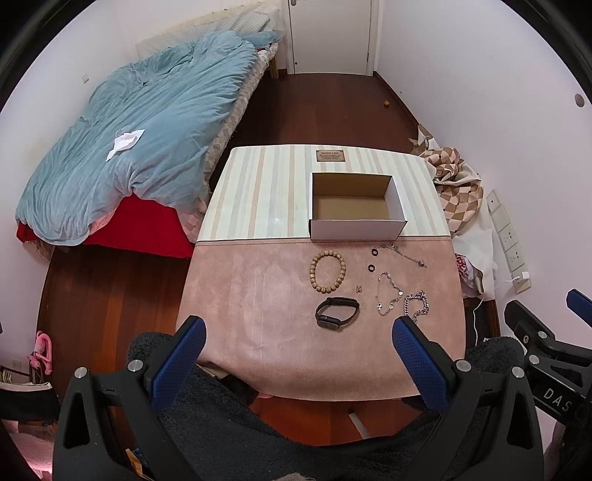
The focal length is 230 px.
Work out which of the striped table located at (259, 185) and the pink mat located at (241, 296) is closer to the camera. pink mat
If I'm looking through this camera, how far away is the point at (159, 103)? (in cm) Leave out the unit. 61.3
Could you tell me how far apart the open white box located at (357, 224) and the striped table located at (259, 185) really are? (in cm) Leave out the unit. 26.5
Estimate the camera's range to the point at (470, 180). (in cm) Leave out the unit. 70.9
How far from the camera would you say the point at (316, 68) is? (in cm) Leave out the unit. 185.5
Estimate the distance that separates the pink mat located at (241, 296) and the point at (453, 255). (in cm) Leave out the unit. 45.7
From the camera's point of view, which is nearer: the open white box located at (357, 224) or the point at (280, 149)? open white box located at (357, 224)
Say the depth of the point at (453, 255). (in cm) Leave out the unit. 41.9
